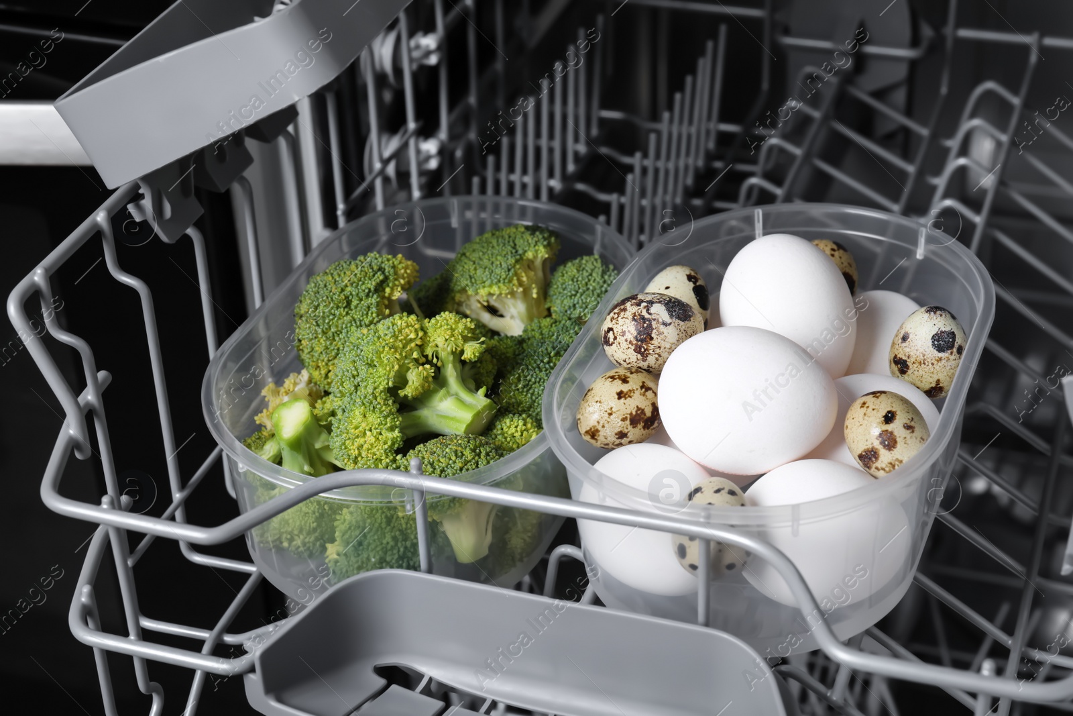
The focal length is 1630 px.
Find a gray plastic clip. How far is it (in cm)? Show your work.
Pixel: (167, 200)
Edge pixels: (159, 235), (180, 159)
Size in pixels = √((180 − 159)² + (235 − 159)²) = 79 px
True size ≈ 2.6 cm
Distance from the camera = focal length × true size / size in pixels = 1630 × 2.6 / 79 = 53.6 cm
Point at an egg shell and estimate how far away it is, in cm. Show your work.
Pixel: (746, 399)
Edge pixels: (660, 391), (836, 410)
Size in pixels = √((836 − 660)² + (410 − 391)²) = 177 px
True size ≈ 5.5 cm
Distance from the camera = focal length × true size / size in pixels = 1630 × 5.5 / 177 = 50.6 cm
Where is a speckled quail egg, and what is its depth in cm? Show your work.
Pixel: (715, 549)
Edge pixels: (708, 574), (719, 478)
Size in pixels = √((719 − 708)² + (574 − 478)²) = 97 px
True size ≈ 2.9 cm
Distance from the camera = focal length × true size / size in pixels = 1630 × 2.9 / 97 = 48.7 cm
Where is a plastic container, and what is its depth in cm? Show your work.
Pixel: (810, 529)
Edge pixels: (723, 629), (872, 211)
Size in pixels = √((872 − 723)² + (629 − 211)²) = 444 px
True size ≈ 14.0 cm
Distance from the camera = focal length × true size / size in pixels = 1630 × 14.0 / 444 = 51.4 cm
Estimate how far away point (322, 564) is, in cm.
54.6
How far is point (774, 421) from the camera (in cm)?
50.2
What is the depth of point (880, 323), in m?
0.583
